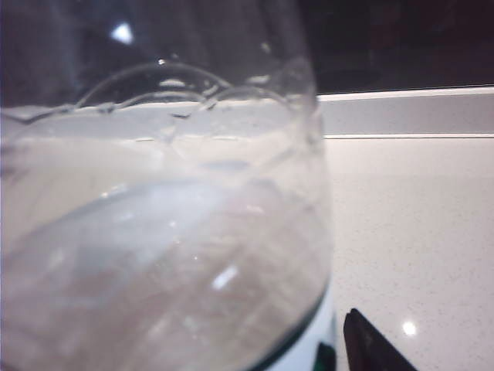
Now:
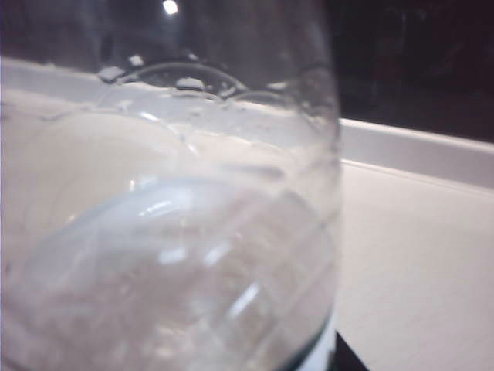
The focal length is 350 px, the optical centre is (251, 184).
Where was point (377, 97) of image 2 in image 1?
[374, 63]
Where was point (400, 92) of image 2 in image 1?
[396, 52]
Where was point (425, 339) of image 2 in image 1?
[459, 301]
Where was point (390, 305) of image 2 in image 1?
[418, 272]
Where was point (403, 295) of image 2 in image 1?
[430, 260]
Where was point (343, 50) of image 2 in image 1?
[328, 24]
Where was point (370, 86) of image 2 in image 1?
[365, 53]
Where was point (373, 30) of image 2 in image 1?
out of view
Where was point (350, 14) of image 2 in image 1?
out of view
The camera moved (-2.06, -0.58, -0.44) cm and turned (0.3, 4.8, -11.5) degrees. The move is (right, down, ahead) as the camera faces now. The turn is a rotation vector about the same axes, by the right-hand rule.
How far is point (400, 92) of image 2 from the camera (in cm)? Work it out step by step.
In image 1: (396, 52)
Lens distortion: small
Without the rotation = (396, 52) rotated by (-0.3, -4.8, 11.5) degrees = (385, 86)
Parallax in x = 385 - 400 = -15 px
Pixels from centre = 385 - 251 = 134 px
Depth = (focal length × move right - pixels from centre × move ahead) / parallax = (350 × (-2.06) - 134 × (-0.44)) / (-15) = (-721 - (-58.96)) / (-15) = -662.04 / (-15) = 44.1 cm
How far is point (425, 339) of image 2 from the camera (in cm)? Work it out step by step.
In image 1: (459, 301)
Lens distortion: small
Without the rotation = (459, 301) rotated by (-0.3, -4.8, 11.5) degrees = (396, 333)
Parallax in x = 396 - 425 = -29 px
Pixels from centre = 396 - 251 = 145 px
Depth = (focal length × move right - pixels from centre × move ahead) / parallax = (350 × (-2.06) - 145 × (-0.44)) / (-29) = (-721 - (-63.8)) / (-29) = -657.2 / (-29) = 22.7 cm
